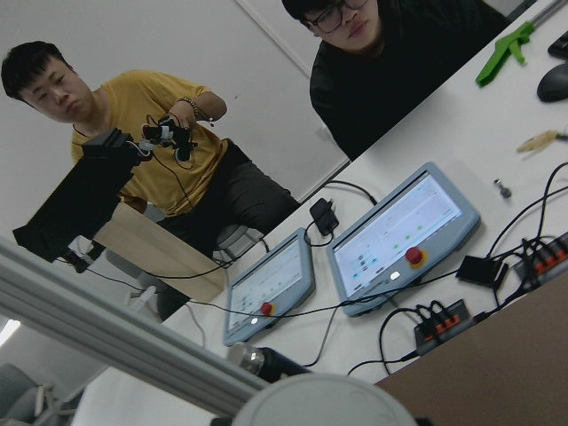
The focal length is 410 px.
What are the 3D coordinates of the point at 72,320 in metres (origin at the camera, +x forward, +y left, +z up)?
(0.400, 0.208, -0.107)

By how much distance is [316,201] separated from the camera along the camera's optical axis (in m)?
1.13

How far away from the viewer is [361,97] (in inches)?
41.83

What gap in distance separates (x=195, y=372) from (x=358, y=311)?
37.8 cm

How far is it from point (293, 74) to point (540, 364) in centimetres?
200.2

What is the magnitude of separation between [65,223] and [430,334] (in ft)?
3.09

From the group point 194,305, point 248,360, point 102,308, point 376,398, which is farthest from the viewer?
point 194,305

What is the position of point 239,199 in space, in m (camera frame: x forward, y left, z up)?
(1.419, 0.159, 0.043)

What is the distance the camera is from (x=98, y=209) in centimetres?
106.5

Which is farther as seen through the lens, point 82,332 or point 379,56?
point 379,56

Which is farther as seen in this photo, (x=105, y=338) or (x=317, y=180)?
(x=317, y=180)

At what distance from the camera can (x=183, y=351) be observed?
1.482 feet

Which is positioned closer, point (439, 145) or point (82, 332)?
point (82, 332)

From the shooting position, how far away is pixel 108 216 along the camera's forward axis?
3.576ft

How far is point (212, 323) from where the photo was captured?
1.18 m

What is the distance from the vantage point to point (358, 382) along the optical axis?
0.491 ft

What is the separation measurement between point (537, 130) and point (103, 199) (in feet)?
3.19

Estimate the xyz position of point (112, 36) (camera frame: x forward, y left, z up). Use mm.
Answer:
(2031, 857, 867)

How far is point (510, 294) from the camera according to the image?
0.58 metres

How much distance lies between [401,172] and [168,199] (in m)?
0.94

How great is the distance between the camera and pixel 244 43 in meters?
2.09

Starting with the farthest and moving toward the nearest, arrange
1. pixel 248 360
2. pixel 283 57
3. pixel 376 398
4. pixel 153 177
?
pixel 283 57 → pixel 153 177 → pixel 248 360 → pixel 376 398

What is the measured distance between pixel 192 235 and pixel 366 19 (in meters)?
1.03
